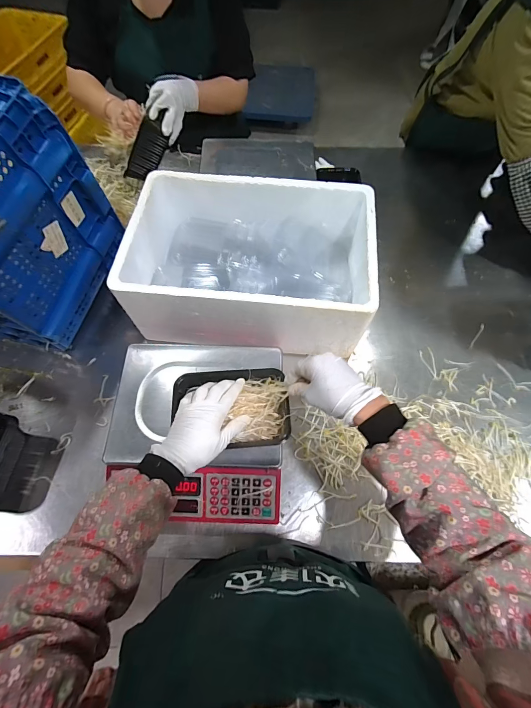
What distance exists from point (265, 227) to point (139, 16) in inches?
24.29

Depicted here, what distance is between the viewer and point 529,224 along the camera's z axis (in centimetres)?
73.8

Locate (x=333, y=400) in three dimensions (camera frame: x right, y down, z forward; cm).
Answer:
(8.4, 5.7, 40.3)

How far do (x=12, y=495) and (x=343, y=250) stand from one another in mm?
862

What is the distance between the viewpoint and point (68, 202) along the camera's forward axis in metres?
0.636

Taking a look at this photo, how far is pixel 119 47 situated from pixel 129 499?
1.057m

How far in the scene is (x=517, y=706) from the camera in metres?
0.202

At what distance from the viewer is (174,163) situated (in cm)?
101.3

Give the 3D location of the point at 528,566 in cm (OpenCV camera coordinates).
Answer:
(22.5, 18.2, 27.9)

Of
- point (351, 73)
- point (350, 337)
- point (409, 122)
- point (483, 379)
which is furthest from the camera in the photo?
point (351, 73)

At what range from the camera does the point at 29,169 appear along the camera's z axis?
1.745ft

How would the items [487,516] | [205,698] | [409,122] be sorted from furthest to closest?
[409,122] > [487,516] > [205,698]

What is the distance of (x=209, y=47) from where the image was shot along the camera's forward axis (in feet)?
2.805

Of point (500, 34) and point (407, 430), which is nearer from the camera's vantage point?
point (407, 430)

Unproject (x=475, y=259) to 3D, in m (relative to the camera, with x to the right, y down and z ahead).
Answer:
(0.525, -0.237, 0.815)

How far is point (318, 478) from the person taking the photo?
62.2 cm

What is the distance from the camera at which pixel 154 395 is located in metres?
0.593

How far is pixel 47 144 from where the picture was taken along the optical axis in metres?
0.548

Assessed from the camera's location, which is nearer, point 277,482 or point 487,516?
point 487,516

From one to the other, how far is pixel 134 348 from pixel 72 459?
254mm

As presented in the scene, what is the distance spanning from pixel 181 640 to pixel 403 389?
0.581 meters

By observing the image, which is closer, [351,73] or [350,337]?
[350,337]

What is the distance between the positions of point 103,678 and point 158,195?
2.503ft
